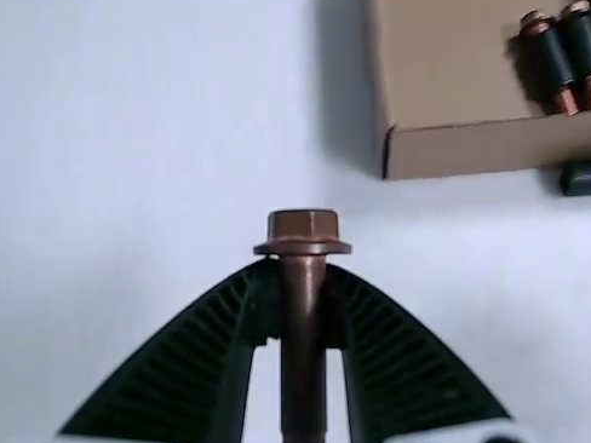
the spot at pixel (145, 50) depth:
33 cm
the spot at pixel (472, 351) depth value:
24 cm
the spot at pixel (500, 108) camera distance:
29 cm
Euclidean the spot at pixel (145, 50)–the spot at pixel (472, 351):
25 cm
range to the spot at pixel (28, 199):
30 cm
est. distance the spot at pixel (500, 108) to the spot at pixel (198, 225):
17 cm
